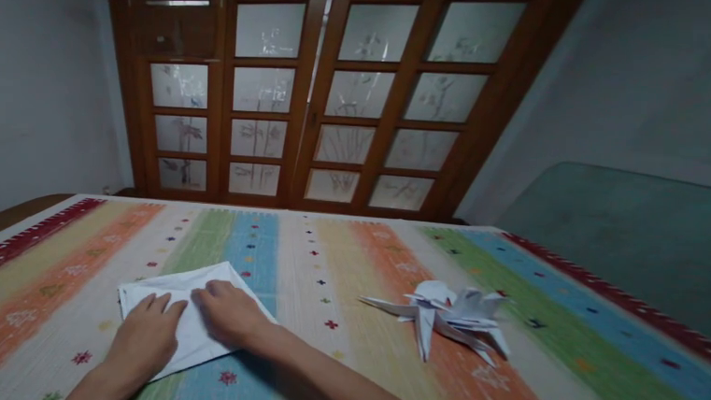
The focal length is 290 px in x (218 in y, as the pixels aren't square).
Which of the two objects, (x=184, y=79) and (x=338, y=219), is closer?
(x=338, y=219)

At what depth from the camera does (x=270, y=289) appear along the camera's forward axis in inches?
20.74

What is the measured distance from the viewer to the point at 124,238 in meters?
0.542

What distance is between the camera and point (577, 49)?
2.114 metres

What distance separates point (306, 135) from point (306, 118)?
164 mm

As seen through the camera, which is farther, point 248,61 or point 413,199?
point 413,199

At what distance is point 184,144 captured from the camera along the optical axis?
6.643 ft

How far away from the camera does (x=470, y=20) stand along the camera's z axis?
201.2 cm

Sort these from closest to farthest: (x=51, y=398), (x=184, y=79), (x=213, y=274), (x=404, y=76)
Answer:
1. (x=51, y=398)
2. (x=213, y=274)
3. (x=184, y=79)
4. (x=404, y=76)

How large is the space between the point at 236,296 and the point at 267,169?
6.907 ft

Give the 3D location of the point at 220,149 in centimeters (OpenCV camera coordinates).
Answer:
(-101.7, -54.3, 213.1)

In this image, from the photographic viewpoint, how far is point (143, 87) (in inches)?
67.23

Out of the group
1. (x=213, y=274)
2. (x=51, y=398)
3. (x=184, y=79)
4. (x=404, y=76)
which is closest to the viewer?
(x=51, y=398)

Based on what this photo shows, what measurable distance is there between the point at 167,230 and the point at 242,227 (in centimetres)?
19.6

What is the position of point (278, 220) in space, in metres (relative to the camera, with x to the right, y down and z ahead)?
(-0.210, 0.077, 0.833)

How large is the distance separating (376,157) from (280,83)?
3.347ft

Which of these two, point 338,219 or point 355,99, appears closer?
point 338,219

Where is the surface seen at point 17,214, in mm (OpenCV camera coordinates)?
(-905, 50, 528)

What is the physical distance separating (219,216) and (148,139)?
5.870ft

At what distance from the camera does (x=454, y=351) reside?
514 millimetres

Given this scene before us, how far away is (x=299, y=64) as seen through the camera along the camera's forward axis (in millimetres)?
1950

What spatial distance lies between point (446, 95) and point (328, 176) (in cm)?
99.3

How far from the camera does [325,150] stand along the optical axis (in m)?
2.346
